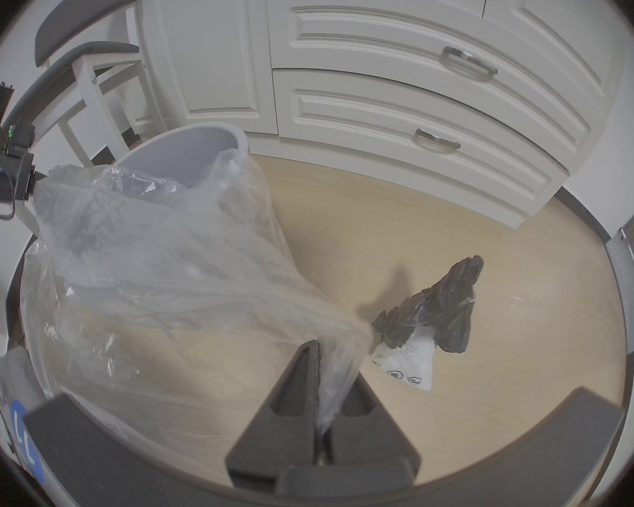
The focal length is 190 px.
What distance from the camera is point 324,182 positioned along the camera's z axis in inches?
19.04

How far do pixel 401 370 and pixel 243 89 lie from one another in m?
0.672

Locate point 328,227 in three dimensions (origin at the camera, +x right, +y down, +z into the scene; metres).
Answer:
(0.026, -0.058, 0.412)

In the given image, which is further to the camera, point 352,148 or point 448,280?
point 352,148

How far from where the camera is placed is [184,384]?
23.7 cm

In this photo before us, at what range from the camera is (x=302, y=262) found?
0.367 metres

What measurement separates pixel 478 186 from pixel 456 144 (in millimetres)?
143

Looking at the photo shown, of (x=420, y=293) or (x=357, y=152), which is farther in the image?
(x=357, y=152)

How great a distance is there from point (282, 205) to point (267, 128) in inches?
9.20

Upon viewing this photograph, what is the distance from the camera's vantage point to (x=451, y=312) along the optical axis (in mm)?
171

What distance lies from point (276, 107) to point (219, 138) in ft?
0.990

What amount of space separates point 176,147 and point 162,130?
19.65 inches

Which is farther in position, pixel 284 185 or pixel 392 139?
pixel 284 185

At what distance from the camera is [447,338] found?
0.159 meters

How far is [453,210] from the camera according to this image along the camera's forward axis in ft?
1.483

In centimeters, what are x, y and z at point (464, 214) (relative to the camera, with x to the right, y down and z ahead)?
(42.4, -10.8, 44.6)

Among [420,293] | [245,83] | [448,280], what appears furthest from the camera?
[245,83]

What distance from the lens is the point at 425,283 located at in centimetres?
34.6

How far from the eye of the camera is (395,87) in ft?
0.909

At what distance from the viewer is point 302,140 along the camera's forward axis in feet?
1.516

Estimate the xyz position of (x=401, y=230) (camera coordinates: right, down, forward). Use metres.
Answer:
(0.197, -0.052, 0.410)

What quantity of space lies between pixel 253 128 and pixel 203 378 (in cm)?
60.2

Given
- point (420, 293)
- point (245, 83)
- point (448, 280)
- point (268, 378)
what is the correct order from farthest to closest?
point (245, 83) → point (268, 378) → point (420, 293) → point (448, 280)
